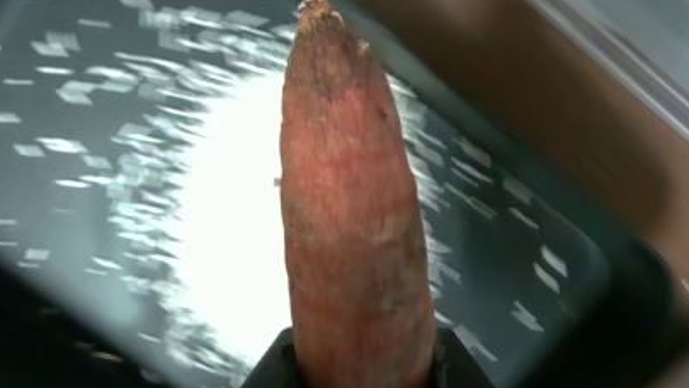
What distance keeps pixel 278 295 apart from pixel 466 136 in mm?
97

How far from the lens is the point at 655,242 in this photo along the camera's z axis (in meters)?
0.21

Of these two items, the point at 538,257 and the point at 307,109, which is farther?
the point at 538,257

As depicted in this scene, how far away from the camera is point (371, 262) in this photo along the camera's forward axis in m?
0.07

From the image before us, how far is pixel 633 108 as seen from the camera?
204 millimetres

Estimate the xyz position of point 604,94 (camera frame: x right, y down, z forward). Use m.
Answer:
(0.098, -0.038, 0.203)

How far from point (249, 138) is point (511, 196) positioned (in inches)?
4.04

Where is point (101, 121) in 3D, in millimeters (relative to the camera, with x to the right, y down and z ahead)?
(-94, -28, 215)

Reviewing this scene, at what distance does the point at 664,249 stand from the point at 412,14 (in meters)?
0.14

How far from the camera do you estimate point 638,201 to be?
211mm

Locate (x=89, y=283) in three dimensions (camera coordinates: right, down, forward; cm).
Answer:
(-10.4, 3.6, 22.9)

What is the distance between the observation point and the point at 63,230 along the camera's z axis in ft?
0.74

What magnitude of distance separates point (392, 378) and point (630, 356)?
147mm

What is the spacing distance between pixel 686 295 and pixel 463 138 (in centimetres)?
11.1

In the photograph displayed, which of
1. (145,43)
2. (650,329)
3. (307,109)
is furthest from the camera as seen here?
(145,43)

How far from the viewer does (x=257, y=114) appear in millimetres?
210

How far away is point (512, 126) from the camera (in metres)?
0.21

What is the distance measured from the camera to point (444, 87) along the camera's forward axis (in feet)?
0.68

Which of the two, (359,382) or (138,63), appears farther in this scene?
(138,63)

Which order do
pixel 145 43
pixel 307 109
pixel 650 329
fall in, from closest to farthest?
pixel 307 109
pixel 650 329
pixel 145 43

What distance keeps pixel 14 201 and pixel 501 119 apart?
0.639 ft

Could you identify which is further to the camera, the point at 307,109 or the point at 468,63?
the point at 468,63

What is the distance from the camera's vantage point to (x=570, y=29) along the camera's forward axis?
19.9cm
